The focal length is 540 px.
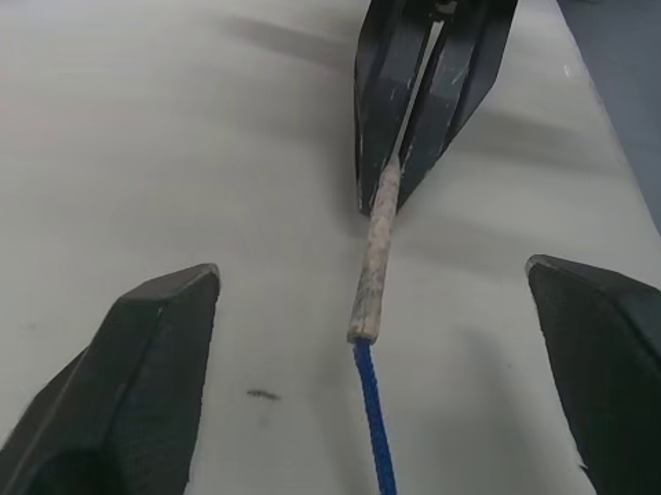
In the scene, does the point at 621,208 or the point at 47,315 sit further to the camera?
the point at 621,208

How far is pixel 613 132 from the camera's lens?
0.625 feet

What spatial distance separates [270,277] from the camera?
0.123 meters

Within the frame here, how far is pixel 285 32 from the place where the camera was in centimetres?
18.6

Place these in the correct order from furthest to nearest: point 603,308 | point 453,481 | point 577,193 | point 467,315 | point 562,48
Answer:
point 562,48 > point 577,193 > point 467,315 > point 453,481 > point 603,308

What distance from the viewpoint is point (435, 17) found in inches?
5.12

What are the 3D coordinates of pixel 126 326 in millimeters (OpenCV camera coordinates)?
(-25, 10, 67)

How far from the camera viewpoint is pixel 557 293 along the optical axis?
0.288 feet

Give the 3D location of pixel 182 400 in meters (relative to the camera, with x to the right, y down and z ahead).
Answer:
(-0.020, 0.021, 0.074)

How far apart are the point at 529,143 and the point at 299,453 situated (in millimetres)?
123

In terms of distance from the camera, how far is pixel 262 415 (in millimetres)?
105

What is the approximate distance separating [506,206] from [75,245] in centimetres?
11.0

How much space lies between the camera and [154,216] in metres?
0.128

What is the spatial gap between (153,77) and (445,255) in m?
0.100

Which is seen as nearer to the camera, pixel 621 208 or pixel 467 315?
pixel 467 315

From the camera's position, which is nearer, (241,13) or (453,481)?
(453,481)

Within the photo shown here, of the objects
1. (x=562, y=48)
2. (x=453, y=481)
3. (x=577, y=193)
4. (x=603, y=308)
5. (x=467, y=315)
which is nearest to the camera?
(x=603, y=308)

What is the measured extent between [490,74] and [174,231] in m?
0.085

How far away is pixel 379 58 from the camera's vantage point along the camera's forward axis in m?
0.126

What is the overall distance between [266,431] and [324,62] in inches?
4.77

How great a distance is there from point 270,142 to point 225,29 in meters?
0.061

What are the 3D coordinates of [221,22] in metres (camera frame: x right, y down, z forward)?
(-0.038, -0.078, 0.184)

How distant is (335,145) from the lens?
15.0cm
